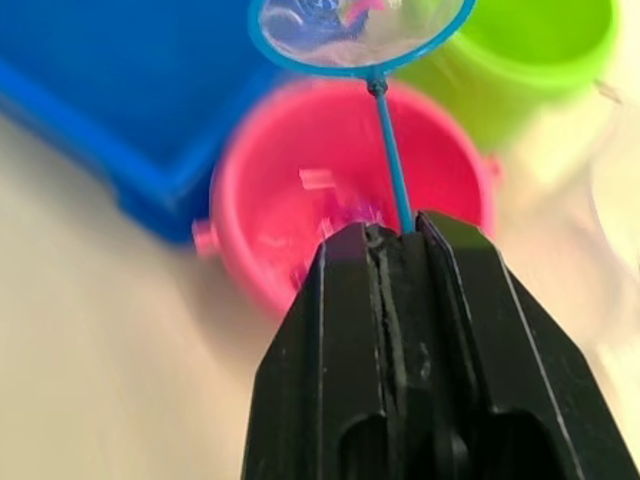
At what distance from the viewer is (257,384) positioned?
0.063 metres

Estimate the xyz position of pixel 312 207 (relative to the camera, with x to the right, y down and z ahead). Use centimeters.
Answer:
(-0.3, -1.8, 29.5)

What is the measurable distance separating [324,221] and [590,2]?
7.74 inches

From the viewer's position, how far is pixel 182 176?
0.834ft

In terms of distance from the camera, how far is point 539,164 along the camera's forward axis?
0.340m

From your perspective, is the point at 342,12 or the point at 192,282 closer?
the point at 342,12

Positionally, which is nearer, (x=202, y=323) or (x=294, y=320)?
(x=294, y=320)

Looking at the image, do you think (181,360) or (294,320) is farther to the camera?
(181,360)

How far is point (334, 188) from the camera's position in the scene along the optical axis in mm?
297

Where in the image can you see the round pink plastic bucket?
(328, 198)

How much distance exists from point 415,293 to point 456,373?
1.2 cm

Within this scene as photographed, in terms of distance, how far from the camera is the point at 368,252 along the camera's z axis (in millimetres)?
75

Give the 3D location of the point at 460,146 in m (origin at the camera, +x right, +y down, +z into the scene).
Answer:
(0.065, -0.043, 0.254)

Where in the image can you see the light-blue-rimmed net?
(362, 0)

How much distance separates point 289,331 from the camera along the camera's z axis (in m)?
0.066

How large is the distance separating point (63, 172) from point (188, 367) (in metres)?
0.132

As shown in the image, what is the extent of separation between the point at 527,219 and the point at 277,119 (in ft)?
0.548

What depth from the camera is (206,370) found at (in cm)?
29.3

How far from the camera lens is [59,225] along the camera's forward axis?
0.313 meters
